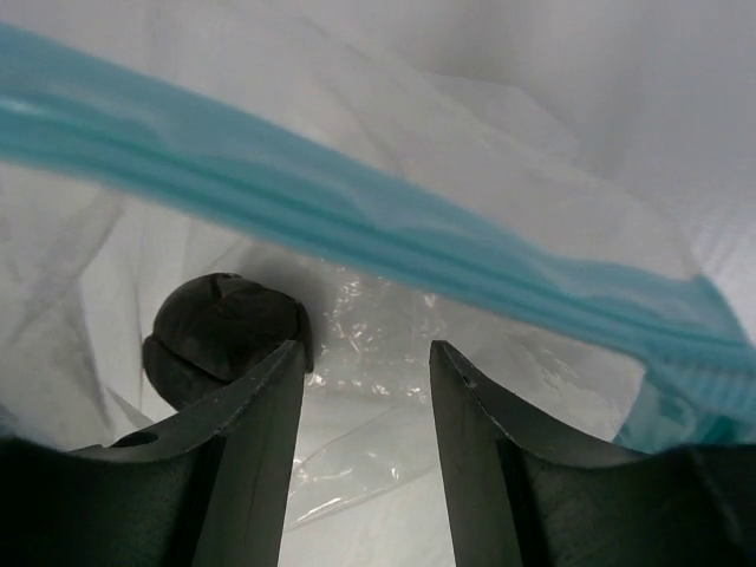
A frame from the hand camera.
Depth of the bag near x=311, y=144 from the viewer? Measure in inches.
6.9 inches
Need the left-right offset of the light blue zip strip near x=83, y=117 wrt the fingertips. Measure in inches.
Left by 5.1 inches
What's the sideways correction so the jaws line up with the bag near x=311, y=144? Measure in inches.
Left by 0.8 inches
